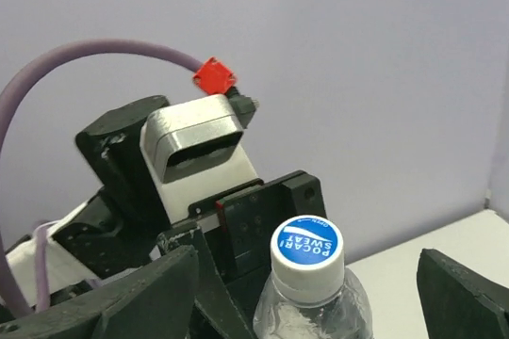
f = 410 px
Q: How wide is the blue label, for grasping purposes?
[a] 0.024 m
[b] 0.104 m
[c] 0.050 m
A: a
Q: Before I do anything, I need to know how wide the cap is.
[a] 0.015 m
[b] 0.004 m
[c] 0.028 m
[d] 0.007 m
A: c
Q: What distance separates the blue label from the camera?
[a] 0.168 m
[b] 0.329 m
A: a
